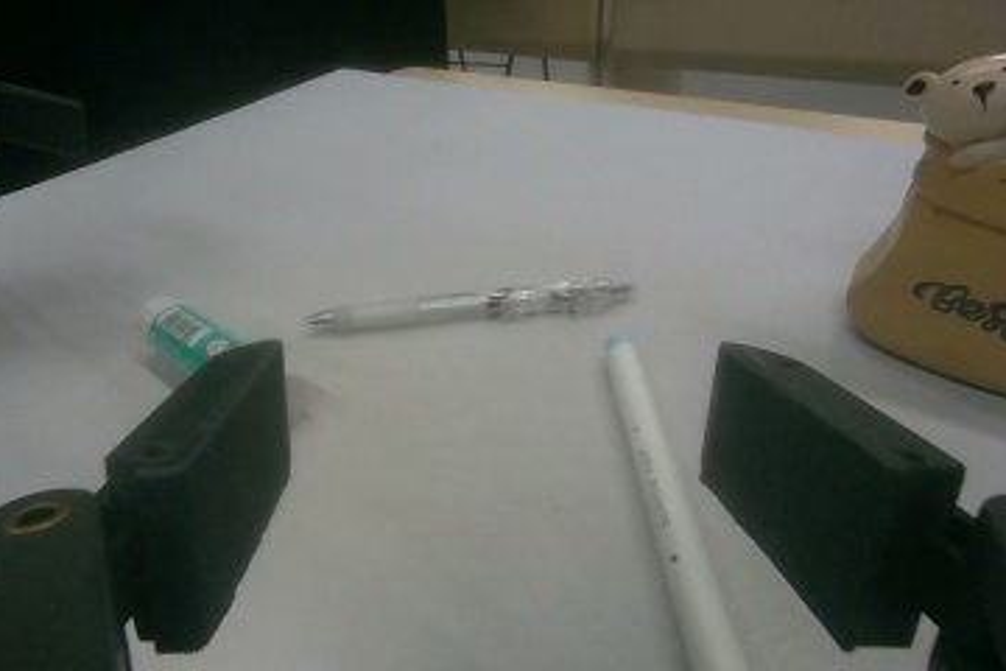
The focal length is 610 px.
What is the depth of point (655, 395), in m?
0.224
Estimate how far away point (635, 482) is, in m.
0.195
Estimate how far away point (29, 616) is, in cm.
4.9
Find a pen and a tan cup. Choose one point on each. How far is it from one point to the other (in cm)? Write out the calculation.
Pen: at (574, 297), depth: about 27.1 cm
Tan cup: at (940, 286), depth: about 20.1 cm
Gap across the image: about 10.7 cm
Depth gap = 27.1 - 20.1 = 7.0 cm
Straight-line distance = sqrt(gap across the image^2 + depth gap^2) = sqrt(10.7^2 + 7.0^2) = 12.8 cm
